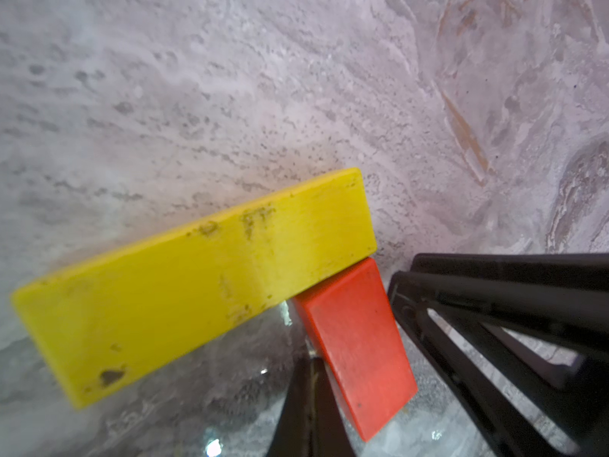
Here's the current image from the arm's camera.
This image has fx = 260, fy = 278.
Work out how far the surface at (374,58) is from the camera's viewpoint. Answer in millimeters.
Approx. 98 mm.
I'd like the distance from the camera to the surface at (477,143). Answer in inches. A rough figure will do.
Approx. 5 in.
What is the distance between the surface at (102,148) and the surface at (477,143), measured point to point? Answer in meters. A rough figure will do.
Approx. 0.15 m.
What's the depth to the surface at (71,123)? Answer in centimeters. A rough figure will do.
Approx. 6 cm.
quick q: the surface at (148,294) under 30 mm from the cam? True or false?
False.
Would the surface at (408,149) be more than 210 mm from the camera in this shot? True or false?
False.
